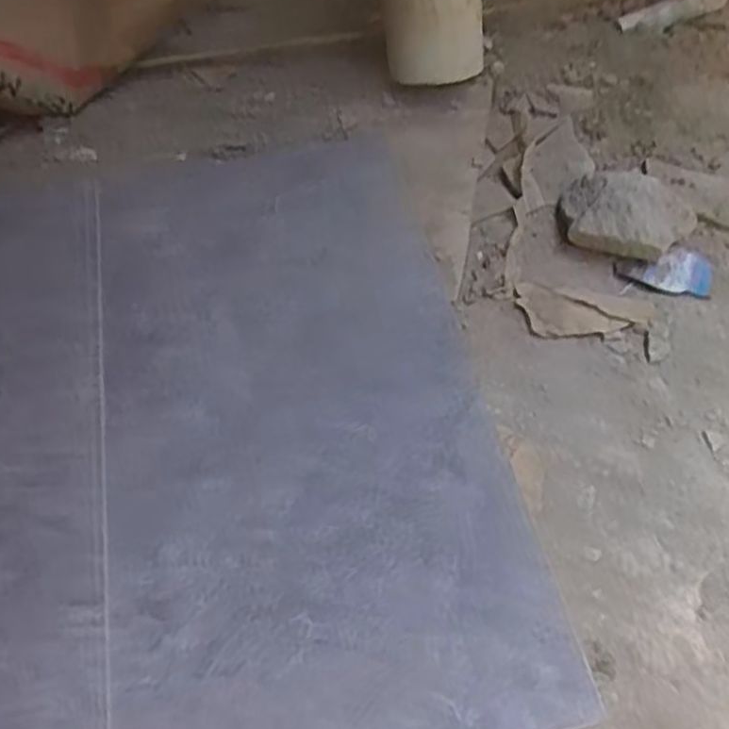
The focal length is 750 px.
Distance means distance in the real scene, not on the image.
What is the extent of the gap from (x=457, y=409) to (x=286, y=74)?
0.532 meters

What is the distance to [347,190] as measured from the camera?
808 mm

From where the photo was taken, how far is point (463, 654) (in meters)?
0.492

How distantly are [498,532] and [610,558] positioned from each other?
97 millimetres

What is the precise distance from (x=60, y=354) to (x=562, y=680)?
1.586ft

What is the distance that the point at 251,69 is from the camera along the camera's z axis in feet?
3.296

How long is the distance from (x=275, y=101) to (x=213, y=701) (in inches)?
28.13

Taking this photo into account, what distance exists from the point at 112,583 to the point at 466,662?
252 mm

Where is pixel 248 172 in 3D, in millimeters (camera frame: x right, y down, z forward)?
(-125, -207, 812)

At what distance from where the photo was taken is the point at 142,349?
2.161 feet

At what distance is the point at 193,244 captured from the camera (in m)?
0.747

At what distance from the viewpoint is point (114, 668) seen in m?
0.499

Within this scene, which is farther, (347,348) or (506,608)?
(347,348)

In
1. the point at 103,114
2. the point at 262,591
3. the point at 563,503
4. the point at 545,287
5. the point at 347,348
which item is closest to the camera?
the point at 262,591

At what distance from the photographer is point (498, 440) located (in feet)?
2.055

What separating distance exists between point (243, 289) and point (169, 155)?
0.287m

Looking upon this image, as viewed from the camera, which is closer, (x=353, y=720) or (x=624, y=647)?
(x=353, y=720)

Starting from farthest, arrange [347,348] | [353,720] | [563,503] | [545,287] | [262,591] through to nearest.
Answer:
[545,287] → [347,348] → [563,503] → [262,591] → [353,720]

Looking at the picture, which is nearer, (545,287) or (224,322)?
(224,322)

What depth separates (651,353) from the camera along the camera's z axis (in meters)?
0.716

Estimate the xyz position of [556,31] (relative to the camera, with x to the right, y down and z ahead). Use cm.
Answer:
(25.6, -44.3, 100.7)

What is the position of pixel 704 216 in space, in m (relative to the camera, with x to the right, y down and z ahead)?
(0.373, -0.162, 0.828)

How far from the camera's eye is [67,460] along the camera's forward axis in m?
0.585
